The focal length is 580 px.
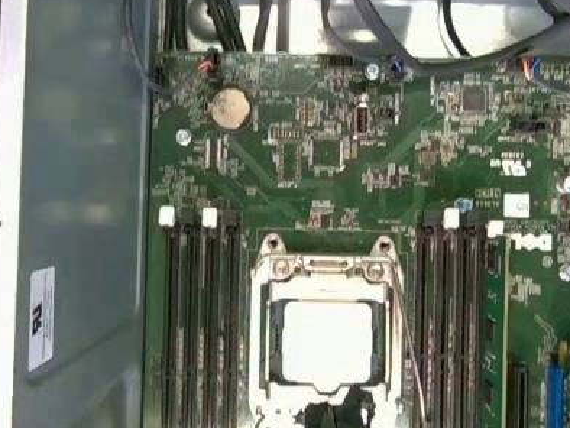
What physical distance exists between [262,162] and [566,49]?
0.172 metres

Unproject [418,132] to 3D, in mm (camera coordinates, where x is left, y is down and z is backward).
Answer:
(-68, -42, -289)

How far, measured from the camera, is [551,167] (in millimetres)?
286

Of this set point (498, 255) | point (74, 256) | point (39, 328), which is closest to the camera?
point (39, 328)

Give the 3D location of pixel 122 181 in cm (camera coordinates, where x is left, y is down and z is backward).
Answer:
(7.2, -1.5, -25.8)

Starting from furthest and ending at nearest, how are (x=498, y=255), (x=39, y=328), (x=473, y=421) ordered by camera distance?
(x=473, y=421) → (x=498, y=255) → (x=39, y=328)

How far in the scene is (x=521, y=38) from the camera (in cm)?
30.0

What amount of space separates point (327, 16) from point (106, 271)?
0.534ft

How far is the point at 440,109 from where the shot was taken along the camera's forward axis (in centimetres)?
28.8

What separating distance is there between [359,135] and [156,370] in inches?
6.14

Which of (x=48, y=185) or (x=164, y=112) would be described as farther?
(x=164, y=112)

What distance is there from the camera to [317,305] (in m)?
0.281

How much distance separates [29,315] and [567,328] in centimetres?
24.8

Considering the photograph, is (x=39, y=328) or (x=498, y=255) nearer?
(x=39, y=328)

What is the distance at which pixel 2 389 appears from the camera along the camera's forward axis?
14.1cm

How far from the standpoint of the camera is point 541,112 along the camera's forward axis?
0.939ft

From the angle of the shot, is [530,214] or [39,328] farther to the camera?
[530,214]

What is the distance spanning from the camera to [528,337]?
287 mm

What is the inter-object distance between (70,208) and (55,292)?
0.030m

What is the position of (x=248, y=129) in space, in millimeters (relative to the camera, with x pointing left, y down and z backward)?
(19, -43, -291)

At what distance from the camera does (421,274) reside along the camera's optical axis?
0.937 feet

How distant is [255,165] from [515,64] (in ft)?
0.467

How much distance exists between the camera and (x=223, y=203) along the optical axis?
0.291 meters
